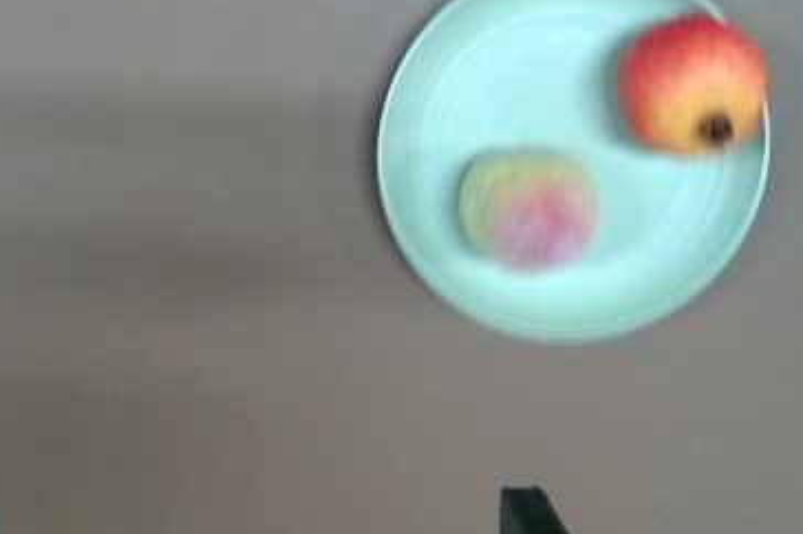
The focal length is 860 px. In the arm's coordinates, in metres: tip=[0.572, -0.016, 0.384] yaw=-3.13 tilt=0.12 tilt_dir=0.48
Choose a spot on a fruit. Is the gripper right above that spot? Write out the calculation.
Fruit: pixel (693, 69)
Where the gripper would land: (345, 187)
Error right in the picture ≈ 0.182 m
Error up in the picture ≈ 0.074 m
Picture right, in the arm's axes = (cos(yaw), sin(yaw)) = (cos(-3.13), sin(-3.13)) = (-1.000, -0.012)
Picture up, in the arm's axes = (-sin(yaw), cos(yaw)) = (0.012, -1.000)
Move = error right × picture right + error up × picture up = 0.182 × (-1.000, -0.012) + 0.074 × (0.012, -1.000) = (-0.181, -0.076) m
Goal = tip + move = (0.572, -0.016) + (-0.181, -0.076) = (0.391, -0.092) m
Distance to move = √((-0.181)² + (-0.076)²) = 0.196 m
Lined up (within 0.02 m)? 0.196 ≥ 0.02, so no
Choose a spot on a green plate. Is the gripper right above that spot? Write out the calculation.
Green plate: pixel (508, 69)
Where the gripper would land: (345, 187)
Error right in the picture ≈ 0.098 m
Error up in the picture ≈ 0.073 m
Picture right, in the arm's axes = (cos(yaw), sin(yaw)) = (cos(-3.13), sin(-3.13)) = (-1.000, -0.012)
Picture up, in the arm's axes = (-sin(yaw), cos(yaw)) = (0.012, -1.000)
Move = error right × picture right + error up × picture up = 0.098 × (-1.000, -0.012) + 0.073 × (0.012, -1.000) = (-0.097, -0.074) m
Goal = tip + move = (0.572, -0.016) + (-0.097, -0.074) = (0.475, -0.090) m
Distance to move = √((-0.097)² + (-0.074)²) = 0.122 m
Lined up (within 0.02 m)? 0.122 ≥ 0.02, so no
